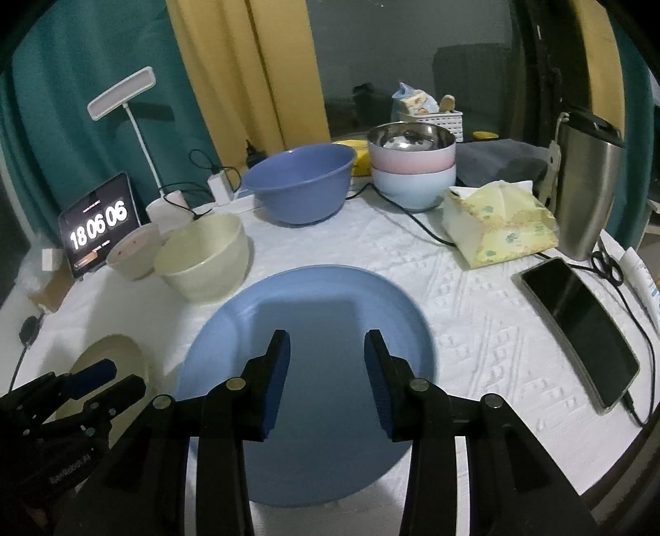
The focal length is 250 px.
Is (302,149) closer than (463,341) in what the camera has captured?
No

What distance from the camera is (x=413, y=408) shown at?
0.068 meters

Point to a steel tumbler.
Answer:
[585, 182]

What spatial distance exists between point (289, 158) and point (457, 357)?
0.370m

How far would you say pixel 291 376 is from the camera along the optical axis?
182mm

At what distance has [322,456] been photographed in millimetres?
130

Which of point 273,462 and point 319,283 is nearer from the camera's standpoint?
point 273,462

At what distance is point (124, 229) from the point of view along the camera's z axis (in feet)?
1.396

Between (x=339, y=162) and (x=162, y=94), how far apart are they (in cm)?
42.2

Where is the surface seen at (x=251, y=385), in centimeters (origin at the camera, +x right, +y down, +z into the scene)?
(-2.6, 4.0, 7.7)

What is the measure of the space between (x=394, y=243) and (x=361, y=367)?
0.160 metres

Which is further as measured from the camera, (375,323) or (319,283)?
(319,283)

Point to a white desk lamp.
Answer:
(123,95)

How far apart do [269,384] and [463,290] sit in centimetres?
19.9

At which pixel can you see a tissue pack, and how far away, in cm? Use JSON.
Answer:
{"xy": [499, 218], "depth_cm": 19.9}

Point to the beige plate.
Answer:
(111, 351)

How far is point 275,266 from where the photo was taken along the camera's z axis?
0.991 ft

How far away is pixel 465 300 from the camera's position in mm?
203

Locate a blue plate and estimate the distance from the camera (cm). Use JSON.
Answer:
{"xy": [313, 297], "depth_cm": 22.8}

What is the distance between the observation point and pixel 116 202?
41.1 centimetres

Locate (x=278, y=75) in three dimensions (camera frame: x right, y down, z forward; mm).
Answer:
(-84, -331, 336)

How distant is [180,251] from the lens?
29.1 cm

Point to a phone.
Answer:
[578,329]
